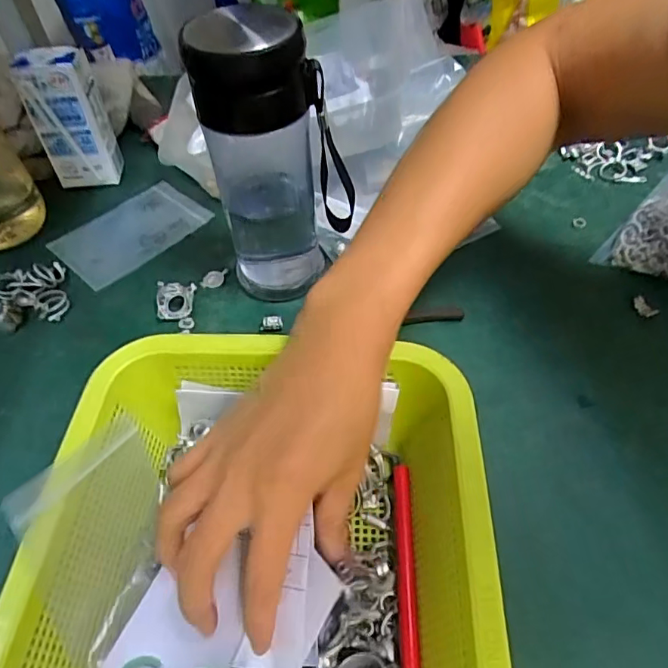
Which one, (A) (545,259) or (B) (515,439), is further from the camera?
(A) (545,259)

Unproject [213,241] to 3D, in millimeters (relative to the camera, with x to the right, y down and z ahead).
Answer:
(-103, -79, 451)

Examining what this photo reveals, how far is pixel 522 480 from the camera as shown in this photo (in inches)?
11.92

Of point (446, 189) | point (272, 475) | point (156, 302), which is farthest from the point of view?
point (156, 302)

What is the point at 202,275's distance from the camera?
0.419 meters

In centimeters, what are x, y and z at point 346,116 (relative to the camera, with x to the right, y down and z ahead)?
(1.0, -17.0, 41.3)

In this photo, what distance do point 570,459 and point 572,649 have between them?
3.91 inches

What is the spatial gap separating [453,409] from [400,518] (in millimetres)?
76

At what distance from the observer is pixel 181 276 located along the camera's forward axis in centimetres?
41.3

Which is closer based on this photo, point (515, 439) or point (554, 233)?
point (515, 439)

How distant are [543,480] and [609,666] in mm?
91

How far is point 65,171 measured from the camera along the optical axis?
0.485 m

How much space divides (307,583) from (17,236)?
15.85 inches

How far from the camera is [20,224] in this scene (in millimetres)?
462

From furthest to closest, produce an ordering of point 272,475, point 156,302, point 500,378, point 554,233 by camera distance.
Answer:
point 554,233
point 156,302
point 500,378
point 272,475

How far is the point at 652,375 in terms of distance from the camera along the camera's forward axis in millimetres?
352

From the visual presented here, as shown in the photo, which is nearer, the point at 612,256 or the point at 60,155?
the point at 612,256

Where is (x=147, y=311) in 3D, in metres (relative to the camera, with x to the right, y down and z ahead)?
(-0.140, -0.017, 0.397)

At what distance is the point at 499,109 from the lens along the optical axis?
0.285 metres

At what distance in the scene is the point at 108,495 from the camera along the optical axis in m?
0.258

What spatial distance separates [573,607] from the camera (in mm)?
267

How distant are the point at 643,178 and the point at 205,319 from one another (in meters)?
0.400

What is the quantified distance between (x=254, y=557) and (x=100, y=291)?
27.3 centimetres
